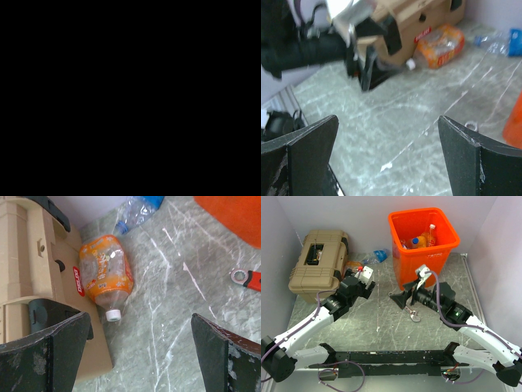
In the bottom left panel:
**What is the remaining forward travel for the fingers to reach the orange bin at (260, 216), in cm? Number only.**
19.6

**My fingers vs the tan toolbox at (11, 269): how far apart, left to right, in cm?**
18.7 left

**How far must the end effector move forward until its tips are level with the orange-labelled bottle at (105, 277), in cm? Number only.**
17.7

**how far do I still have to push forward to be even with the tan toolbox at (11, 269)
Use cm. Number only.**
10.1

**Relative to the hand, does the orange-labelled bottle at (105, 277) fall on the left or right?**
left

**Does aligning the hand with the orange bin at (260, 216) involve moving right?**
yes

